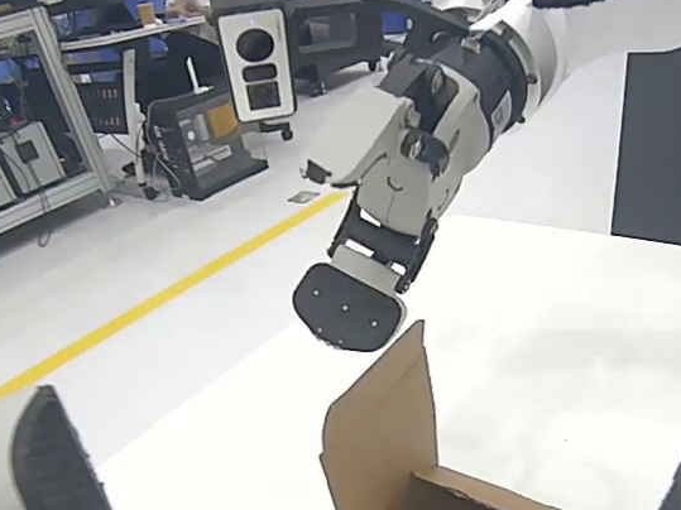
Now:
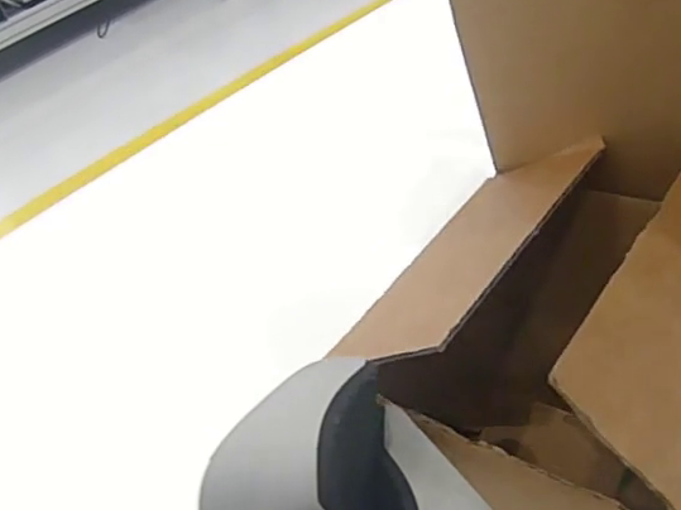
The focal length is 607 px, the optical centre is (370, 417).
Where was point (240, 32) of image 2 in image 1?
[173, 243]
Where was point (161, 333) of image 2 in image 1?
out of view
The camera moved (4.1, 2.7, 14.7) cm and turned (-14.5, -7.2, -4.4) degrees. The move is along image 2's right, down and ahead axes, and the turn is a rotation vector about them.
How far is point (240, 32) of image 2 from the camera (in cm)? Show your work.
In image 1: (173, 243)
Lens distortion: too large to triangulate
Depth: about 223.5 cm
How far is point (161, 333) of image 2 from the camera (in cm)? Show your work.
In image 1: out of view, so can't triangulate
Depth: about 28.0 cm
